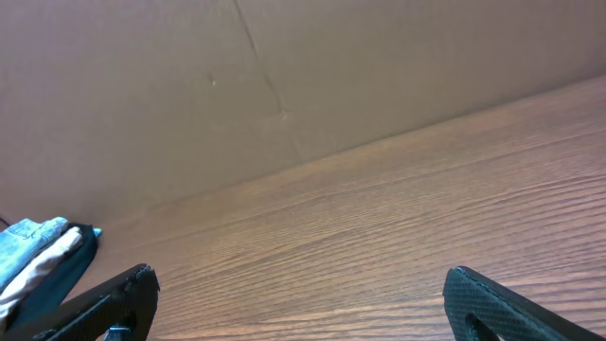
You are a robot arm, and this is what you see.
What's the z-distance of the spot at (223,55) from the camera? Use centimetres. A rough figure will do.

55 centimetres.

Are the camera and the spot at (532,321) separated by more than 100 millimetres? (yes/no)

No.

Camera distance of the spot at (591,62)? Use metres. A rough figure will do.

0.52 metres.

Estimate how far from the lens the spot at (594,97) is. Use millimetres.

472 millimetres.

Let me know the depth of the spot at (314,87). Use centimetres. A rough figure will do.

57 centimetres.

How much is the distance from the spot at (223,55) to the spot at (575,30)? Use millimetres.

588 millimetres.

